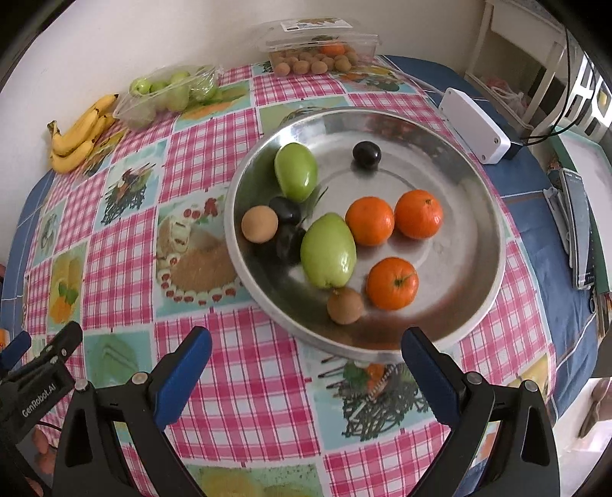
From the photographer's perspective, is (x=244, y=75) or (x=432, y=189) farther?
(x=244, y=75)

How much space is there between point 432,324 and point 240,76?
17.77 inches

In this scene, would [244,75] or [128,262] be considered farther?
[244,75]

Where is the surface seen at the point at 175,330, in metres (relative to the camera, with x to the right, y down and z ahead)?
(-0.106, 0.056, 0.166)

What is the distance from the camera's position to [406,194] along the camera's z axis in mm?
167

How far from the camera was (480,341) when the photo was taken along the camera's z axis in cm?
14.6

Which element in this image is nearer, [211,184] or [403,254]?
[403,254]

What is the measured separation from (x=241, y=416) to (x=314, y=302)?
10.3 cm

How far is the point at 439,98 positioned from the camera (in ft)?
0.842

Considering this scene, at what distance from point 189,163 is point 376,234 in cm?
21.7

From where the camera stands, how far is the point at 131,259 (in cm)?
19.2

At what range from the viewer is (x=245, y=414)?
0.141 m

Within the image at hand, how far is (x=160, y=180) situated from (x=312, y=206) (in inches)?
7.21

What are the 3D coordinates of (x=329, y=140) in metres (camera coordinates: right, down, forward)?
(0.025, -0.123, 0.213)

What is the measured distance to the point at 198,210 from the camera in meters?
0.203

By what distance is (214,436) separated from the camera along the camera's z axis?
13.4 centimetres

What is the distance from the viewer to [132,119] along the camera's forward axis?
0.776 ft

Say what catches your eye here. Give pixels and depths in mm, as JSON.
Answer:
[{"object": "white box", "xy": [474, 124], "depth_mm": 196}, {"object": "round metal tray", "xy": [485, 199], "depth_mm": 160}]
